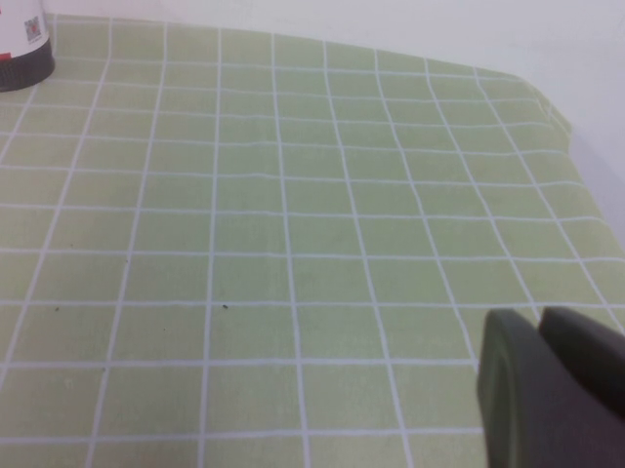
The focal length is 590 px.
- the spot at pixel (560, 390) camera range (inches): 3.3
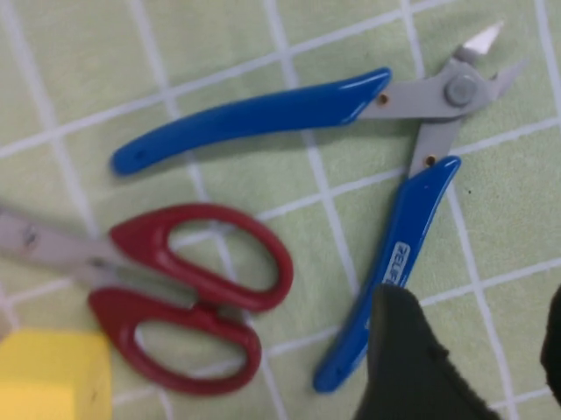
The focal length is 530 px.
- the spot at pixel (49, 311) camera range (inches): 7.6
